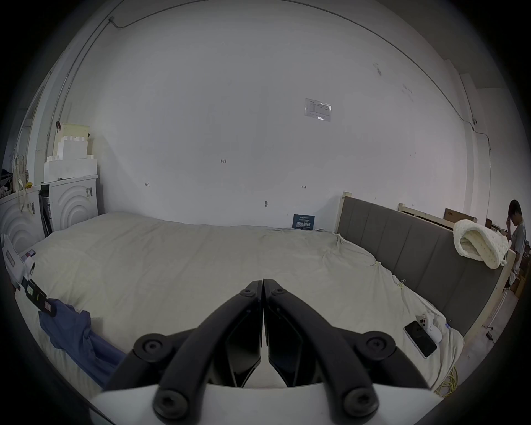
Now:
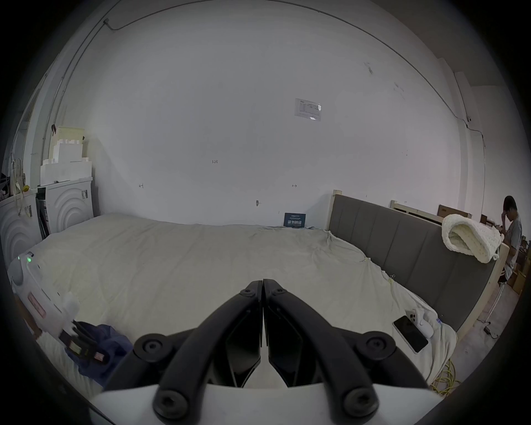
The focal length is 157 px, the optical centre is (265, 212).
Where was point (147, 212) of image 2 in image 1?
[153, 212]
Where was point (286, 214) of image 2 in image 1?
[295, 216]
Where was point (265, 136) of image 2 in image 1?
[275, 136]
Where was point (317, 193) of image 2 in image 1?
[326, 195]
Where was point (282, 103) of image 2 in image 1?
[292, 103]
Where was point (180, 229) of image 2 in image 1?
[187, 229]
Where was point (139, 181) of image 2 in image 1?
[146, 179]
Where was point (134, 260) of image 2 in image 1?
[139, 261]
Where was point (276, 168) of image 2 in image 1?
[285, 169]
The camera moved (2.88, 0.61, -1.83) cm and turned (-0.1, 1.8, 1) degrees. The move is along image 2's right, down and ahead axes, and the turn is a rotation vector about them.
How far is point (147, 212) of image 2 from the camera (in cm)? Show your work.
Match in image 1: (153, 212)
Lens distortion: too large to triangulate
Depth ≈ 108.0 cm
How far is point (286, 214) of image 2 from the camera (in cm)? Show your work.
Match in image 1: (295, 216)
Lens distortion: small
Corrected for the turn = (295, 216) rotated by (0.1, -1.8, -1) degrees = (290, 215)
Disparity in x = 290 − 286 = 4 px, too small to triangulate
Depth ≈ 123.4 cm
